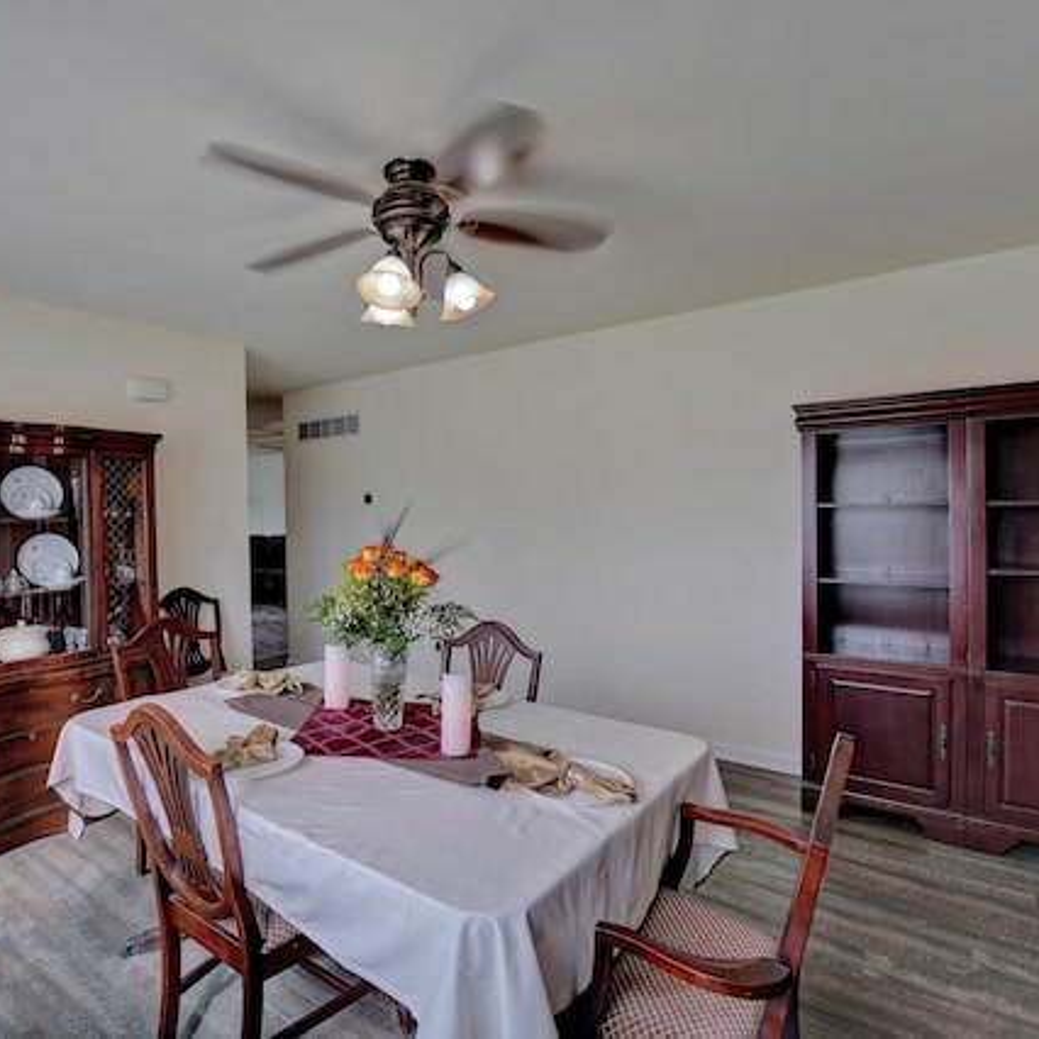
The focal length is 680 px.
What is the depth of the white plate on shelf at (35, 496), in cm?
335.4
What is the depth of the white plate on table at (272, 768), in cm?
187.4
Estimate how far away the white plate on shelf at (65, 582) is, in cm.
342.8
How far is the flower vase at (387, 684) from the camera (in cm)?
218.9
